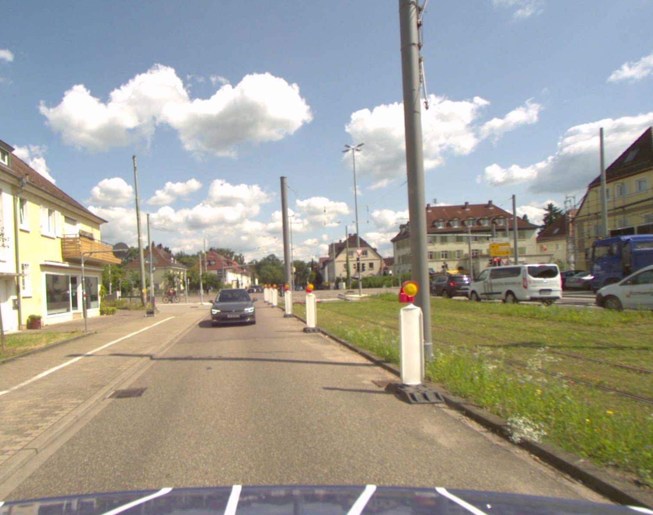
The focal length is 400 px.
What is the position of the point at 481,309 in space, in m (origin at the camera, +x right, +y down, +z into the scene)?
(6.80, 2.50, 20.49)

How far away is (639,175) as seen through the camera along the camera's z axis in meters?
37.5

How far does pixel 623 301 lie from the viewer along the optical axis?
1624cm

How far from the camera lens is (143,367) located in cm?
767

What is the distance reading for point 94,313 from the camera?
21.9m

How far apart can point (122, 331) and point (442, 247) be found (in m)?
74.7

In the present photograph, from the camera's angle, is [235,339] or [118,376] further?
[235,339]

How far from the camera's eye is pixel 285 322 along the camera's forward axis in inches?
654

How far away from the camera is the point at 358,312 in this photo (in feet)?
71.5

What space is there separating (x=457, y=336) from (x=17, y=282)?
53.8 ft

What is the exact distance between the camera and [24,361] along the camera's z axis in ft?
26.3

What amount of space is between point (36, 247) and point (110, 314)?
337 inches

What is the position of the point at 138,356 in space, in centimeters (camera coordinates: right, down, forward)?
(-469, 244, 896)

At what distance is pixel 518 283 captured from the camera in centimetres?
2129

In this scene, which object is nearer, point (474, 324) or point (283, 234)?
point (474, 324)

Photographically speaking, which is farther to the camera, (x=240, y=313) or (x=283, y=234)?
(x=283, y=234)

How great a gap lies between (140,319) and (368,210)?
16.6m

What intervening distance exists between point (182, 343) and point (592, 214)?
131ft

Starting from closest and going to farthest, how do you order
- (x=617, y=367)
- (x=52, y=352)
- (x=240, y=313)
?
1. (x=617, y=367)
2. (x=52, y=352)
3. (x=240, y=313)

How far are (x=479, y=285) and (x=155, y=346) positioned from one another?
18789mm

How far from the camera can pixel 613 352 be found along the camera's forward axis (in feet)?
32.8

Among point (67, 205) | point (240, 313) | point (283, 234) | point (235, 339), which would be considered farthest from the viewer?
point (283, 234)

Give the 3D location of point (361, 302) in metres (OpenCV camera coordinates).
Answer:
(2.16, 3.40, 30.16)
